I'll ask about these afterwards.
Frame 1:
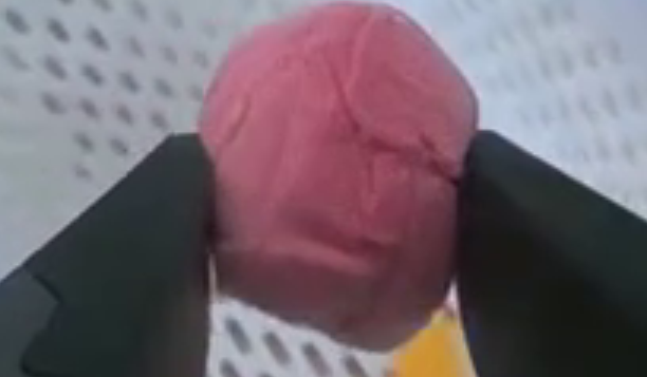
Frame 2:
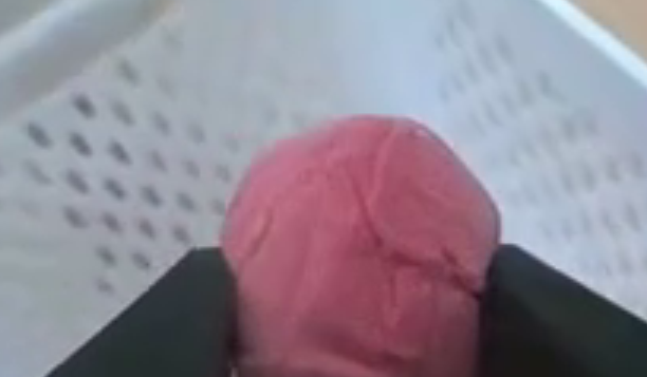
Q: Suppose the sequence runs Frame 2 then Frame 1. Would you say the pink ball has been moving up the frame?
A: Yes
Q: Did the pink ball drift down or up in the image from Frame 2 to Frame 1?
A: Up
